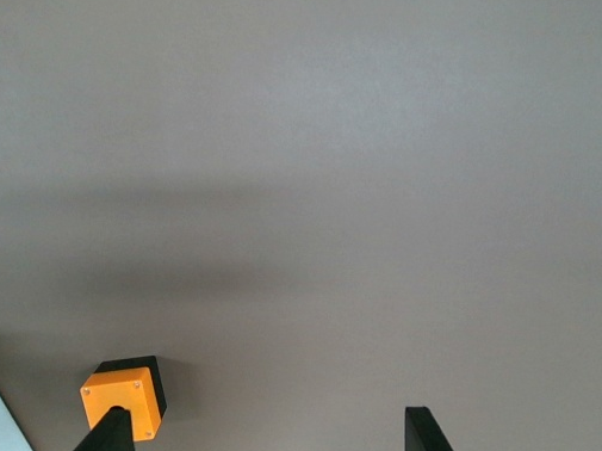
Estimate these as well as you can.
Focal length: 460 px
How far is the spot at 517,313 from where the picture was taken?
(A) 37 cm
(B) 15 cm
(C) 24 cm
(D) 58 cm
D
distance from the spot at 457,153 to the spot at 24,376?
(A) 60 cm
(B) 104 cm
A
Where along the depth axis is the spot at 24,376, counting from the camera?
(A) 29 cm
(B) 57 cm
B
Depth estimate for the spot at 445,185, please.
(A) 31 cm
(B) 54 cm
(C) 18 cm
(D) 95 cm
B
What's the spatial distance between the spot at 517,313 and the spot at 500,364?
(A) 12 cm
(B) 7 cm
B
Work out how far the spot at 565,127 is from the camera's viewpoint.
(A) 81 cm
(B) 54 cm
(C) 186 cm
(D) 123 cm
B
